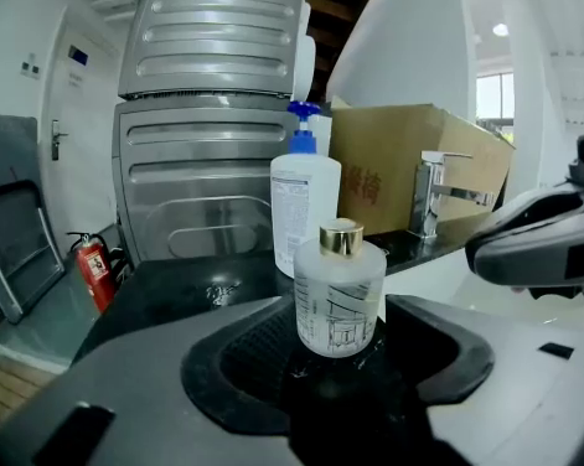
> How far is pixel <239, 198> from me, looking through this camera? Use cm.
~50.8 centimetres
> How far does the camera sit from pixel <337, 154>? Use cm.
~63.1 centimetres
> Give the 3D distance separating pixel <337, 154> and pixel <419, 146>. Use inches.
~13.7 inches
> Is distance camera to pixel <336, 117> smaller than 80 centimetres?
Yes
